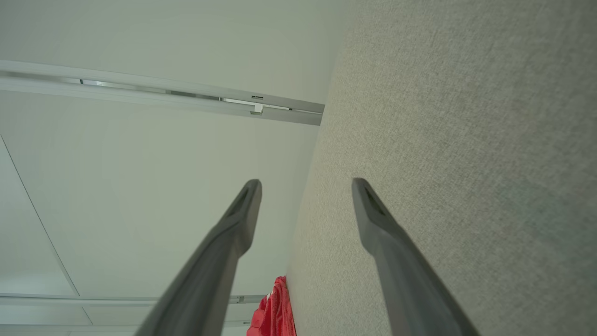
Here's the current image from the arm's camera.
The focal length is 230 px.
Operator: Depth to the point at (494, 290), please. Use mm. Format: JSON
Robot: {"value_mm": 118}
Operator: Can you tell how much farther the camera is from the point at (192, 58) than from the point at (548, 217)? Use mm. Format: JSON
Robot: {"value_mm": 499}
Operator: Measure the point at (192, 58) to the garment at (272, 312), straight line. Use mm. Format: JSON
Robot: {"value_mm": 649}
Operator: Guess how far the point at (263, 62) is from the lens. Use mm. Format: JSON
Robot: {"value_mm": 642}
